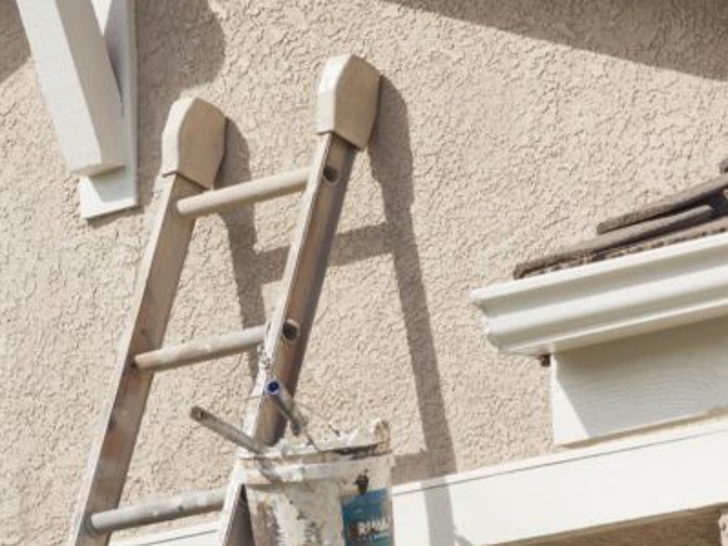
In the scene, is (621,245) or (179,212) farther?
(179,212)

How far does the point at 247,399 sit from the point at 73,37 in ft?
3.44

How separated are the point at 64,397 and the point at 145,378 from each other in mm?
394

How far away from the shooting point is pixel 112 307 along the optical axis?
20.8ft

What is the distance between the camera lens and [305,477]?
5.23 meters

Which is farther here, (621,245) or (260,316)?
(260,316)

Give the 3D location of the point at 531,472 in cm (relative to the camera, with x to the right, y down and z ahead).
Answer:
(35, 41, 551)

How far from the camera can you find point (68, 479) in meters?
6.28

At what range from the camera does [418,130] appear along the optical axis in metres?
5.89

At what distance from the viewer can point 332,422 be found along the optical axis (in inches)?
231

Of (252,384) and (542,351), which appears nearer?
(542,351)

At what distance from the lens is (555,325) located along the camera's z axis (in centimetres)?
493

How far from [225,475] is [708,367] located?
1.48 meters

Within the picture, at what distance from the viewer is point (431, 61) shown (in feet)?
19.4

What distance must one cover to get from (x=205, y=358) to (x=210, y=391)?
0.23 metres

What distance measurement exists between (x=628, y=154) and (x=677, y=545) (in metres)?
0.82

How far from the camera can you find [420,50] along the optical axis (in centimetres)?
592

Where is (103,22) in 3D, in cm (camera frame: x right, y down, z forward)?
(-65, -62, 647)

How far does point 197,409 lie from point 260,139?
3.78 ft

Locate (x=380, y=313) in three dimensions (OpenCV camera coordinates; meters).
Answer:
(0.04, 0.09, 5.87)

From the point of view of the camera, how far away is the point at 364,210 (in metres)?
5.95
